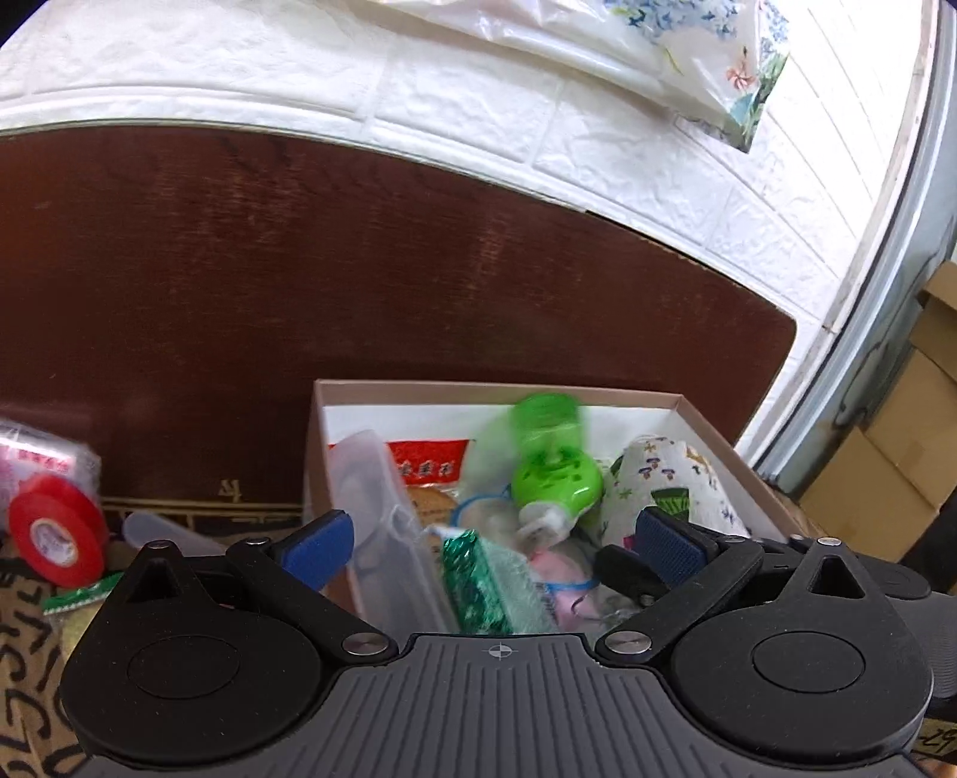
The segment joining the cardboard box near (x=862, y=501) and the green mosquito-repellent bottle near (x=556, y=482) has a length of 111.6 centimetres.
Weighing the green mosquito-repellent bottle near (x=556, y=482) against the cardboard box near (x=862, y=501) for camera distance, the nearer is the green mosquito-repellent bottle.
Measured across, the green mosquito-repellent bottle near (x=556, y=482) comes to 5.3 centimetres.
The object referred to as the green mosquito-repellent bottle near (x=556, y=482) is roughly 9.3 centimetres long.
